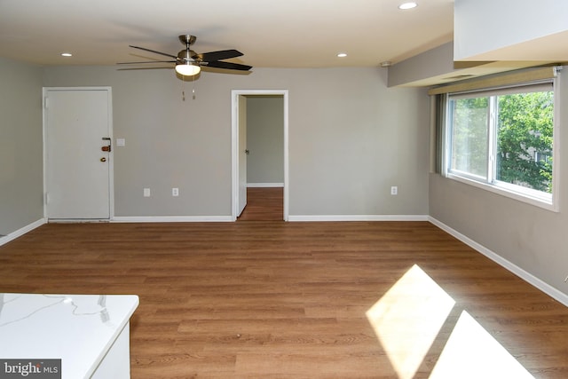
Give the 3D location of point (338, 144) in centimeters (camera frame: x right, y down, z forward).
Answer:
(78, -65, 691)

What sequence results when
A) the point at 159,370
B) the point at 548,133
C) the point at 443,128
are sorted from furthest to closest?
the point at 443,128 > the point at 548,133 > the point at 159,370

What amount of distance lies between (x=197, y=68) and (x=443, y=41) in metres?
2.41

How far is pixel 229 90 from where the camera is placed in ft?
22.2

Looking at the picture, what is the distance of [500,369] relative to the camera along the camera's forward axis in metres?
2.72

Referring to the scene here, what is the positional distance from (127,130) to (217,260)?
2825 millimetres

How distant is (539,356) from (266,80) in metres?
4.98

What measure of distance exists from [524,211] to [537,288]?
28.5 inches

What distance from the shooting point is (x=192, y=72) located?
4434 mm

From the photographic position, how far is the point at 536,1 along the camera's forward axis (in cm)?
253

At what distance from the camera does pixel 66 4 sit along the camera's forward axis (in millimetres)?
3404

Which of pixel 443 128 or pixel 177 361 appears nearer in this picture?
pixel 177 361

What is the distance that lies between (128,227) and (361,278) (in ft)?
11.7

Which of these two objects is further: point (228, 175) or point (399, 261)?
point (228, 175)

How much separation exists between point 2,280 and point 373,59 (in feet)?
15.3

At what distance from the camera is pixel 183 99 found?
6781 millimetres

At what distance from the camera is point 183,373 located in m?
2.71

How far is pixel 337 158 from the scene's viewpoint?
6926 mm

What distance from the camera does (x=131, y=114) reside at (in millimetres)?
6770

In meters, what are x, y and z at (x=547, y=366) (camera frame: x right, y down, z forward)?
(1.50, 1.01, 2.75)

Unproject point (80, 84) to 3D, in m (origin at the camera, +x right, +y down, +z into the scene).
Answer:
(-2.82, -1.45, 6.69)

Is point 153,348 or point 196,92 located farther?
point 196,92

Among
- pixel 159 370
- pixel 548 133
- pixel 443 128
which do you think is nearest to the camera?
pixel 159 370
